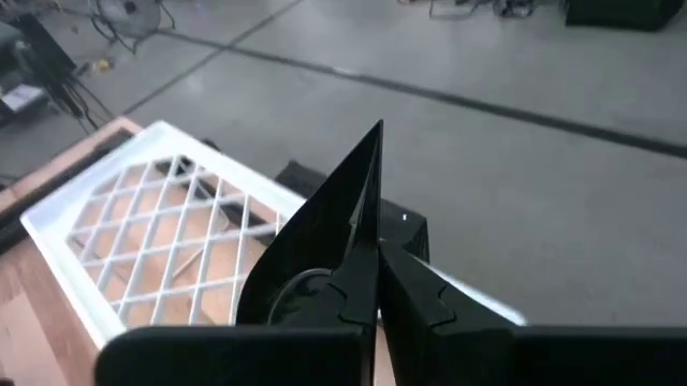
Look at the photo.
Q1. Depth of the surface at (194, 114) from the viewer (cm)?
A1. 207.7 cm

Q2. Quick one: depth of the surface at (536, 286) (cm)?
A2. 100.9 cm

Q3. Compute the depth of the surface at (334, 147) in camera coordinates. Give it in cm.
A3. 159.7 cm

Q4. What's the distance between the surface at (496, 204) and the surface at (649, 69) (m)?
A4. 0.956 m

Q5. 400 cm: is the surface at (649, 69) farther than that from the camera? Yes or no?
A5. no

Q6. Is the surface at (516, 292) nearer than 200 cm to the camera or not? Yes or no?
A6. yes

